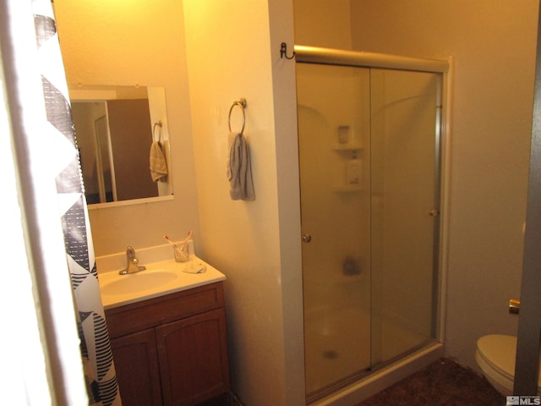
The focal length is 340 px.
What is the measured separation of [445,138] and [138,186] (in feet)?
6.28

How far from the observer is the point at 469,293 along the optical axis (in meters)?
2.12

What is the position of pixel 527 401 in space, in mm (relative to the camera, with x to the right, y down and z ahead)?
(447, 345, 584)

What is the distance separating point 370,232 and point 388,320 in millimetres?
606

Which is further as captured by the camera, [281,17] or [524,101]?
[524,101]

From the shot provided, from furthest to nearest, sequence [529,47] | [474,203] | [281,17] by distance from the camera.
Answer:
[474,203]
[529,47]
[281,17]

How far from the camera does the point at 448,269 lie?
2.21 metres

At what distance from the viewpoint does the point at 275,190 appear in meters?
1.44

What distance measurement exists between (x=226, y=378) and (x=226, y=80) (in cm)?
162

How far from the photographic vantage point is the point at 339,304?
7.07ft

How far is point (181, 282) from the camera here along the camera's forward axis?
1758 mm

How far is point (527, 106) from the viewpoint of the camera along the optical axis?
1.72 m

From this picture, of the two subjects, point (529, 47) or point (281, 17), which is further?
point (529, 47)

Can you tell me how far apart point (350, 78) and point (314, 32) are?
2.75 ft

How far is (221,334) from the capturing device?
73.3 inches

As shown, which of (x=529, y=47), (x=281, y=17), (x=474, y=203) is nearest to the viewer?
(x=281, y=17)

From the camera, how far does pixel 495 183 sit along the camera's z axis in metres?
1.90

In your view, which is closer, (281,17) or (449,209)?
(281,17)

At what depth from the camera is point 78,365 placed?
0.34m

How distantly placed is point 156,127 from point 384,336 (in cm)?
195

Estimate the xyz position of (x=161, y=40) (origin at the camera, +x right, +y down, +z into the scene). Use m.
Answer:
(-0.64, -0.96, 1.97)

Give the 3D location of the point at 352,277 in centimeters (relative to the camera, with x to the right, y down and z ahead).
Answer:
(54, 49, 221)

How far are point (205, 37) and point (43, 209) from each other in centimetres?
175
